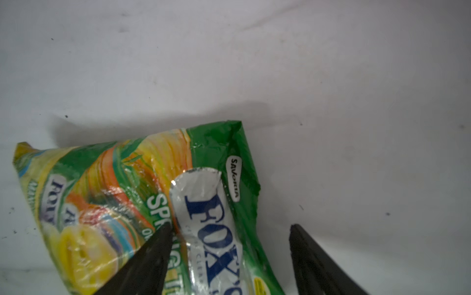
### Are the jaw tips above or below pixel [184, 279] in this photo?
In the photo, the jaw tips are above pixel [184, 279].

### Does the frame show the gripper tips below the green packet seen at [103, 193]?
Yes.

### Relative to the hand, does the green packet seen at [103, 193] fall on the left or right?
Left, I think.

